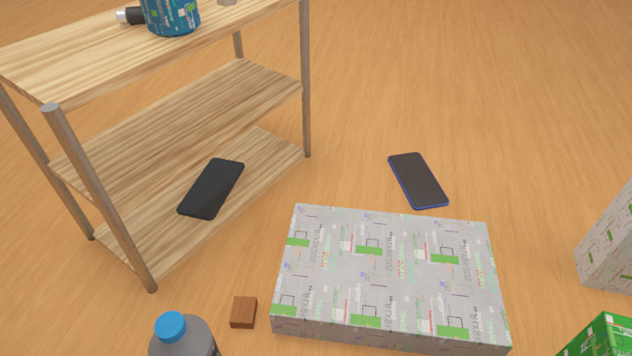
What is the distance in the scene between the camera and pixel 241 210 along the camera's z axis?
0.71m

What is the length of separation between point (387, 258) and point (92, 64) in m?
0.45

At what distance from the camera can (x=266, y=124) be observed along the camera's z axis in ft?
2.97

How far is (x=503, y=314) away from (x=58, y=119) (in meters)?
0.56

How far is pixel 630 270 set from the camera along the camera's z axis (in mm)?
557

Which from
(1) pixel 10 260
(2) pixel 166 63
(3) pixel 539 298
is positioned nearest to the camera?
(2) pixel 166 63

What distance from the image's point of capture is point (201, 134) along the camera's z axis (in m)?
0.60

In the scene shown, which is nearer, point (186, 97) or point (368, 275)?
point (368, 275)

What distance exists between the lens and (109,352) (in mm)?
534

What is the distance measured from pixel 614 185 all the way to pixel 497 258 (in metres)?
0.33

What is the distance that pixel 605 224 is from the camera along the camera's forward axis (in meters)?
0.57

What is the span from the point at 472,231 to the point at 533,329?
15.7 cm

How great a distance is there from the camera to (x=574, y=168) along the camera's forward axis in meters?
0.80

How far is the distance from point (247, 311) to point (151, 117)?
34.0 cm

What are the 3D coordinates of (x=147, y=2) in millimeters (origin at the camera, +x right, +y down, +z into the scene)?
(-192, -199, 444)

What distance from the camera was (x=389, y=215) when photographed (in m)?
0.63

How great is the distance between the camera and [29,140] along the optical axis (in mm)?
518

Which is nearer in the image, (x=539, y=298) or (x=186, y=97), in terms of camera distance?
(x=539, y=298)

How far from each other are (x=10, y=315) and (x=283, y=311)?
1.341 feet

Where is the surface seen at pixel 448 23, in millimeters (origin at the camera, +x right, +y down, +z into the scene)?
(441, -514, 1303)

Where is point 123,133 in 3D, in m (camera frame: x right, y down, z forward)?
(-0.295, -0.069, 0.600)

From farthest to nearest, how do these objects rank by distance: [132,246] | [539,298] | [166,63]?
[539,298]
[132,246]
[166,63]
